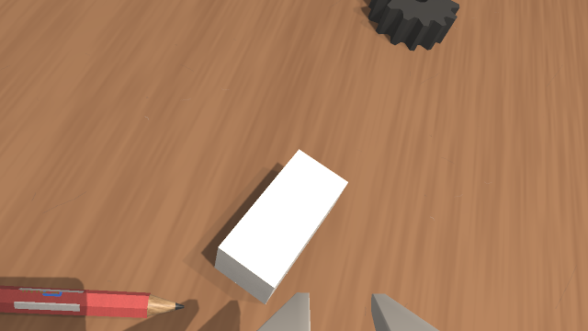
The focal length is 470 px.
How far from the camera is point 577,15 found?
0.40m

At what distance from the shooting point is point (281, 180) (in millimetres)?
226

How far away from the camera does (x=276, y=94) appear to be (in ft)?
0.94

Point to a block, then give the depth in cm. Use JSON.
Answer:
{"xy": [278, 226], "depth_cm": 21.3}

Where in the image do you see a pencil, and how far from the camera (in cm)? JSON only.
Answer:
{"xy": [83, 302], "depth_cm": 19.5}

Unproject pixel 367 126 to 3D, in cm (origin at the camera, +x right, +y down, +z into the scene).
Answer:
(4.5, -2.4, 28.8)

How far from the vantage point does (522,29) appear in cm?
37.1

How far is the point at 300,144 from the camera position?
0.27m

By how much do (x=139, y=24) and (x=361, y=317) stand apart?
0.22m

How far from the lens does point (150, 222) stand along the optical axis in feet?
0.75

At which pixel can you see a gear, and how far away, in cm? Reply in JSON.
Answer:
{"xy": [413, 20], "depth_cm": 31.8}

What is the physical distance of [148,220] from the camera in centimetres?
23.0

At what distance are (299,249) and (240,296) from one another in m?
0.04

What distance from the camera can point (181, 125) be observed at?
262mm

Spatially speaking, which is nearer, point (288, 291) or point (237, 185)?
point (288, 291)

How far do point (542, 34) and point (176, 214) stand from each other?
1.041 ft

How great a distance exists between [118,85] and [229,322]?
0.479 feet

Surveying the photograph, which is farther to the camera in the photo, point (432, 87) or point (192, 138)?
point (432, 87)

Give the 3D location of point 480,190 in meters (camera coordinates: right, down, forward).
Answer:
(0.111, 0.015, 0.280)
